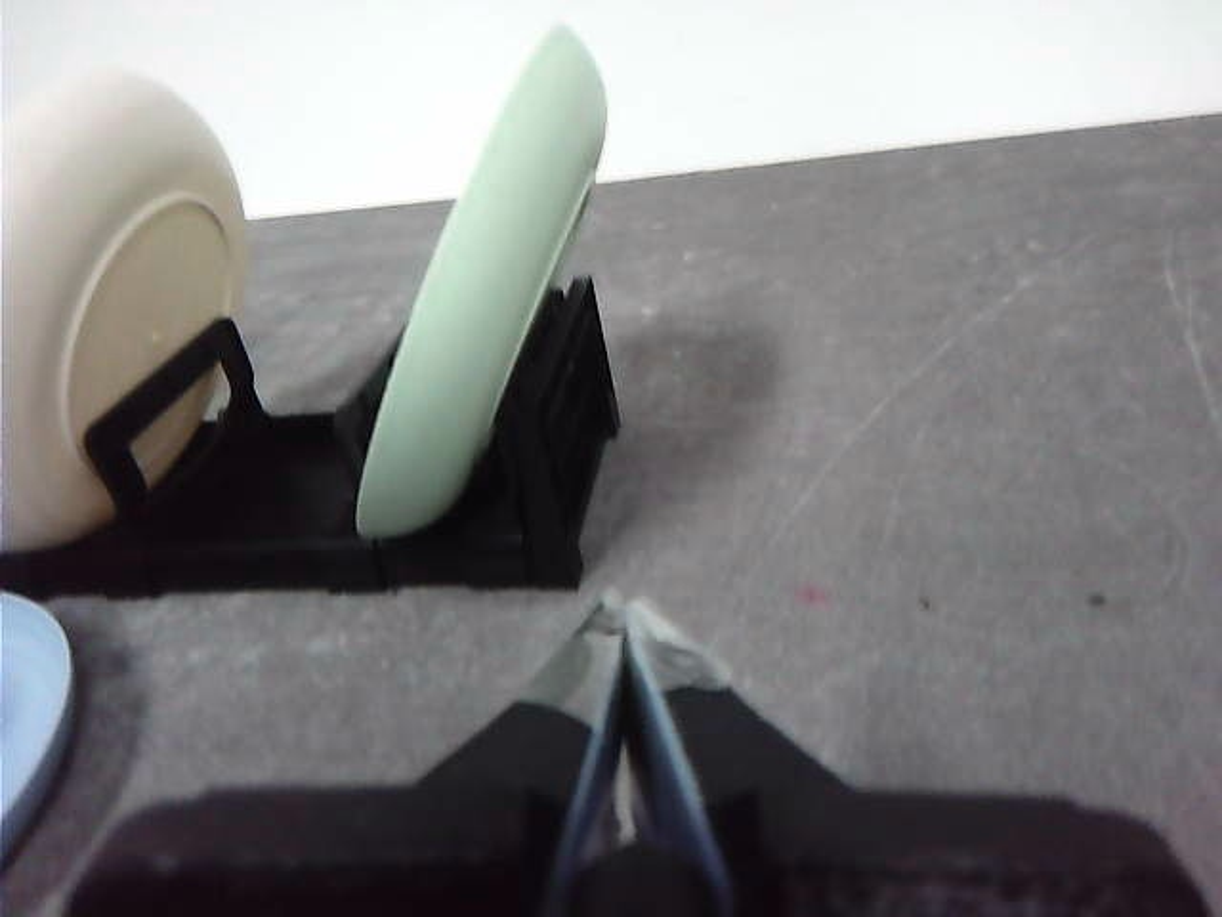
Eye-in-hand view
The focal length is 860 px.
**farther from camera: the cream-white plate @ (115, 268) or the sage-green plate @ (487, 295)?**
The cream-white plate.

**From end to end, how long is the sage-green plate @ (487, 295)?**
17.4 centimeters.

